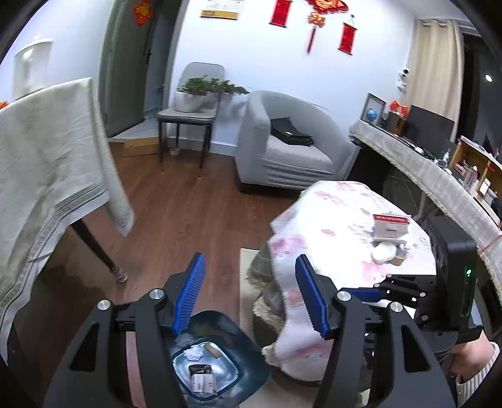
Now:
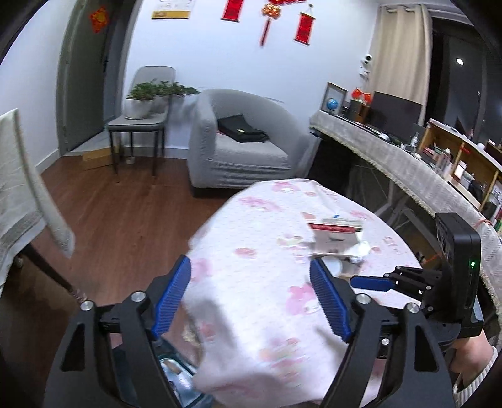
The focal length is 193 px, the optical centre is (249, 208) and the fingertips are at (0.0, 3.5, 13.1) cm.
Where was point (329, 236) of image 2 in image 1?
[385, 227]
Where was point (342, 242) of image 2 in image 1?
[395, 232]
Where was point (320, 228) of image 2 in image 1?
[381, 219]
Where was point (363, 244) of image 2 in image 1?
[409, 236]
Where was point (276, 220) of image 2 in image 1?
[344, 211]
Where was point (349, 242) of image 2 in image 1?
[401, 232]
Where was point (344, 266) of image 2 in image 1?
[397, 250]
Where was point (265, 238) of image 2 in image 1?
[339, 224]
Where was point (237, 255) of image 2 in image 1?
[323, 234]
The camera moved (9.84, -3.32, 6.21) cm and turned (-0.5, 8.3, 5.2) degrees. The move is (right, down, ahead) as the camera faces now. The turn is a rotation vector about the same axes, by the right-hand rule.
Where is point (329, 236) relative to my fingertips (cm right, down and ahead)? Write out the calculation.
Match in image 1: (385, 227)
Lens distortion: too large to triangulate
Estimated depth ~ 28.2 cm
Right of the camera ~ 12.4 cm
Down from the camera ~ 4.5 cm
From the fingertips = (right, down, depth) - fingertips = (12.4, 4.5, 28.2) - (0.0, 3.5, 13.1) = (12.4, 1.0, 15.1) cm
Between the fingers? no
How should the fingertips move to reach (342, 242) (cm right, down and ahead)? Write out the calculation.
Match in image 1: (395, 232)
Lens distortion: noticeable, but triangulation still works here
With the camera's turn undone = (395, 232) rotated by (0.5, -8.3, -5.2) degrees = (356, 217)
Shift in y = 217 - 242 = -25 px
Pixels from centre = 217 - 208 = 9 px
Depth = (focal length * move down - pixels from centre * move ahead) / shift = (193 * (-3.32) - 9 * 6.21) / (-25) = (-640.76 - 55.89) / (-25) = -696.65 / (-25) = 27.9 cm
Right of the camera ~ 14.7 cm
Down from the camera ~ 5.5 cm
From the fingertips = (right, down, depth) - fingertips = (14.7, 5.5, 27.9) - (0.0, 3.5, 13.1) = (14.7, 2.0, 14.8) cm
Between the fingers? no
